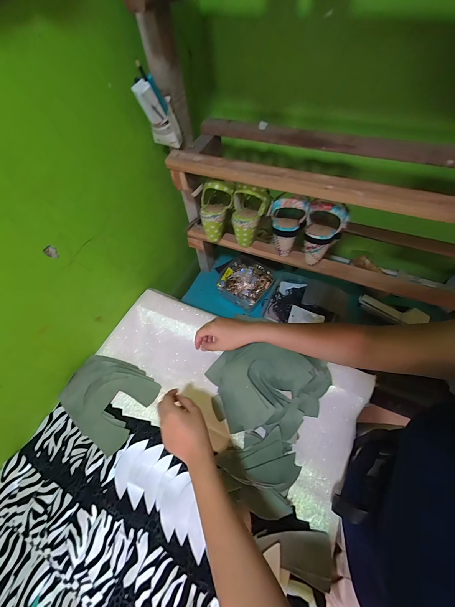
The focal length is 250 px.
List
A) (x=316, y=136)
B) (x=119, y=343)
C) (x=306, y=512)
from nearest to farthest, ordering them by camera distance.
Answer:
1. (x=306, y=512)
2. (x=316, y=136)
3. (x=119, y=343)

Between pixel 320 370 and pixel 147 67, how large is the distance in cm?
68.8

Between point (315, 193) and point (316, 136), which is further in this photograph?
point (316, 136)

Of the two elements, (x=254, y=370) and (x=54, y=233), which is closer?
(x=54, y=233)

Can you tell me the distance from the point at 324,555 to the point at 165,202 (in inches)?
32.44

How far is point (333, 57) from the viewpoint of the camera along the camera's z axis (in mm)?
608

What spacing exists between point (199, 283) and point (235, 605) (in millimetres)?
762

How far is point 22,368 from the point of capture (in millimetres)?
462

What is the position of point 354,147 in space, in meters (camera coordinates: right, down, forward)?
(0.255, -0.314, 0.498)

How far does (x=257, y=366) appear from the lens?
1.715 feet

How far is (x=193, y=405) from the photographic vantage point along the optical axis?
422mm

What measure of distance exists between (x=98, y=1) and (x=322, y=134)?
434mm

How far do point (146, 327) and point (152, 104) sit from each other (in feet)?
1.555

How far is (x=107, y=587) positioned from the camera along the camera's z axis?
1.289 ft

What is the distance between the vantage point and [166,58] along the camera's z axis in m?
0.453

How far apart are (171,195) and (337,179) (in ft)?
1.467

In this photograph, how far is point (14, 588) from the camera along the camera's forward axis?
39.9cm

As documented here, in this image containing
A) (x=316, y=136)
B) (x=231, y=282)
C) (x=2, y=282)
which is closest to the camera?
(x=2, y=282)

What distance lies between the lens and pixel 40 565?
0.411 meters

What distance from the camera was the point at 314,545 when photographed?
0.409 metres

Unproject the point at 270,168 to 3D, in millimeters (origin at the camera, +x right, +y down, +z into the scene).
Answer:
(81, -254, 465)

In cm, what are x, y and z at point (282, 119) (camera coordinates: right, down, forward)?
(15.1, -50.7, 68.1)

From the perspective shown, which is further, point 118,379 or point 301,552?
point 118,379
